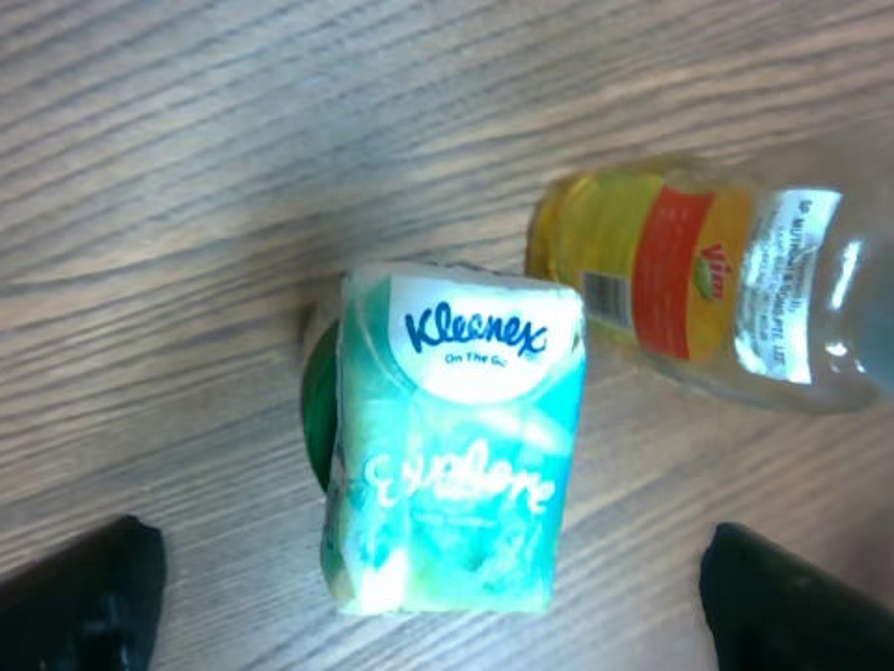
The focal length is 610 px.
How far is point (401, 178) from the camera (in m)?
0.221
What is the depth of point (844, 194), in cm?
10.9
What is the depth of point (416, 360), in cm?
12.1
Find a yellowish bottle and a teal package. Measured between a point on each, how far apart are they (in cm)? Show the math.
Yellowish bottle: pixel (751, 269), depth ≈ 12.0 cm
Teal package: pixel (462, 338), depth ≈ 12.1 cm
Gap in the image plane ≈ 5.9 cm
Depth gap = 12.1 − 12.0 = 0.1 cm
Distance = √(gap in the image plane² + depth gap²) = √(5.9² + 0.1²) = 5.9 cm
